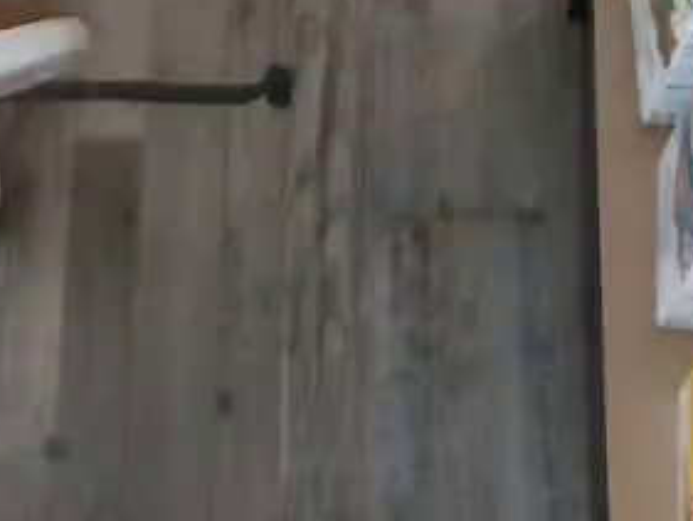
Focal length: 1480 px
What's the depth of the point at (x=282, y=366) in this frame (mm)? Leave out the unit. 1112
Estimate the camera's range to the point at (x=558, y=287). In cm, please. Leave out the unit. 113.5
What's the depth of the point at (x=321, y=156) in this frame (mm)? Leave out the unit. 1187
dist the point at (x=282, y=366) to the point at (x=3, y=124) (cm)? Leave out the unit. 31.3
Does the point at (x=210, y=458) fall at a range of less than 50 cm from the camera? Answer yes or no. no
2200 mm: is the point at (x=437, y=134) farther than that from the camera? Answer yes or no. no
